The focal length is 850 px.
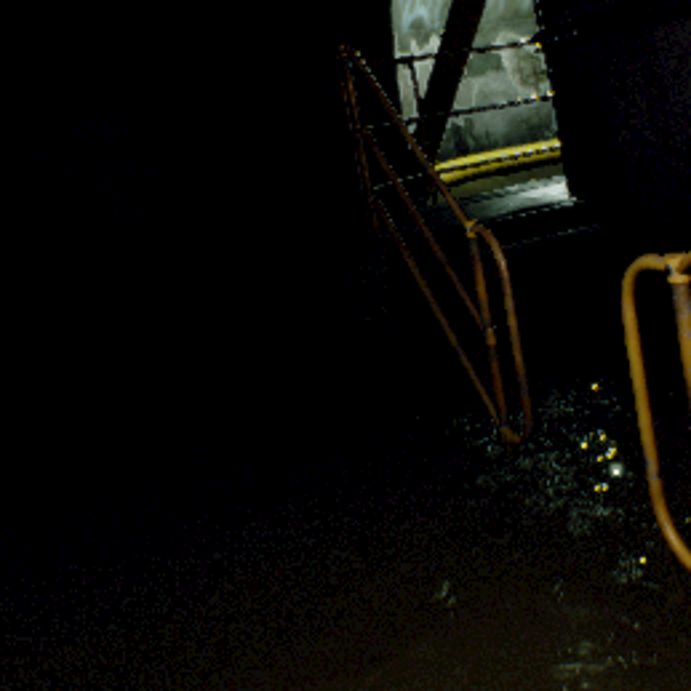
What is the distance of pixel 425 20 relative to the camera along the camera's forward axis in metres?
14.0

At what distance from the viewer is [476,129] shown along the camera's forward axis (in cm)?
1515

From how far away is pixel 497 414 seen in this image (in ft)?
13.0

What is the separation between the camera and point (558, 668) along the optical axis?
275 cm

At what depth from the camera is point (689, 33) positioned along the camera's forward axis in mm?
3953

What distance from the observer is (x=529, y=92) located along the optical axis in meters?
15.5
